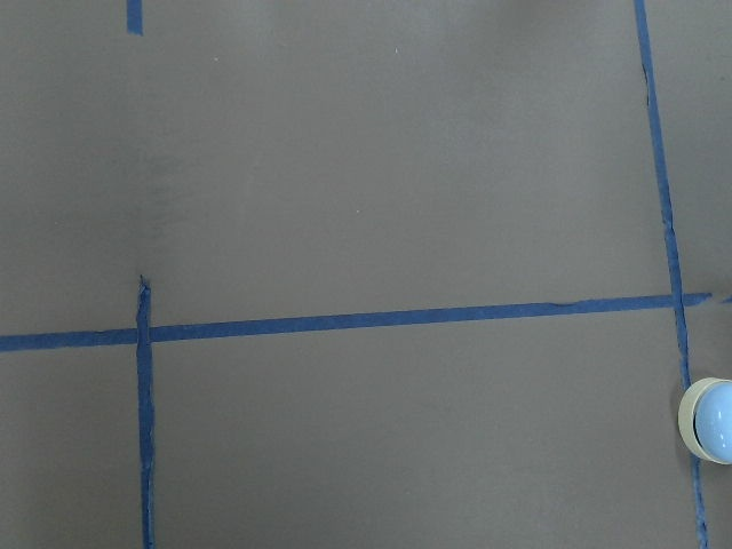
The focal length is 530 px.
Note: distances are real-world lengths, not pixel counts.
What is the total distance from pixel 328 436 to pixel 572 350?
7.59 inches

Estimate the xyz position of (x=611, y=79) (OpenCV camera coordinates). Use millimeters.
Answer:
(199, -161, 433)

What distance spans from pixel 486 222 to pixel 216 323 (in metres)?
0.21

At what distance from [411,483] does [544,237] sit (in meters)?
0.21

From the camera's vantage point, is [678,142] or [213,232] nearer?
[213,232]

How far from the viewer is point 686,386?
1.371 ft

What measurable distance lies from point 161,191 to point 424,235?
18.4 cm

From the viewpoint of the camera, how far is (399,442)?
37.0cm

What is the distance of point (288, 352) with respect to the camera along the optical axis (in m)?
0.36

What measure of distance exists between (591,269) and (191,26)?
0.34 meters

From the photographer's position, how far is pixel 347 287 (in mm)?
374

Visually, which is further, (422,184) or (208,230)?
(422,184)

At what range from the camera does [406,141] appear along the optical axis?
393mm

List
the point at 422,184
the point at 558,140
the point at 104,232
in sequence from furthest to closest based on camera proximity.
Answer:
the point at 558,140 → the point at 422,184 → the point at 104,232

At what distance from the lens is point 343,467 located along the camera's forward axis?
1.184ft

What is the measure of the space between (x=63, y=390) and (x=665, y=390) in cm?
43.0

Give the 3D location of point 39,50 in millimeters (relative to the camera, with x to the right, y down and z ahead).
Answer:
(-217, -150, 350)

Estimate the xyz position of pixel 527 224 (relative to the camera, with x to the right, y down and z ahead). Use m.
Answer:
(0.123, -0.040, 0.405)

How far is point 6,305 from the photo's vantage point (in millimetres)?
331

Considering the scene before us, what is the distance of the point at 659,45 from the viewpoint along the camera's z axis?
0.45 meters

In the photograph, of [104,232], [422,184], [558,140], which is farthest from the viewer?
[558,140]

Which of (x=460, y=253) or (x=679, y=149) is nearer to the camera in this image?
(x=460, y=253)

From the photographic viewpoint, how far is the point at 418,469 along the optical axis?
37.0 cm
